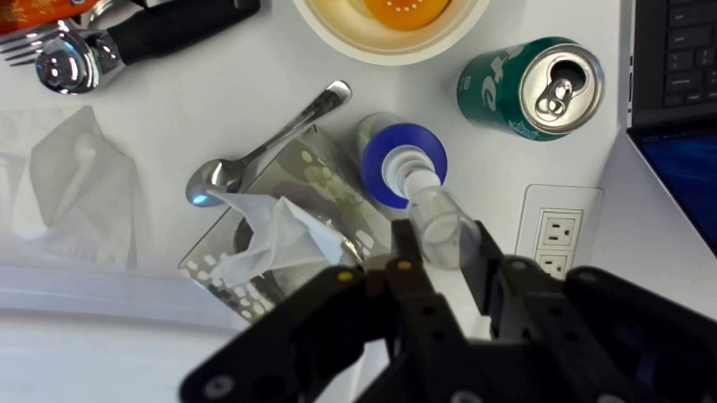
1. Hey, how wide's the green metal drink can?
approximately 64 mm
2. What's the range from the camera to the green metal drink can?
approximately 256 mm
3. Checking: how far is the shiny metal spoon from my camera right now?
approximately 363 mm
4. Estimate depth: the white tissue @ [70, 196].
approximately 325 mm
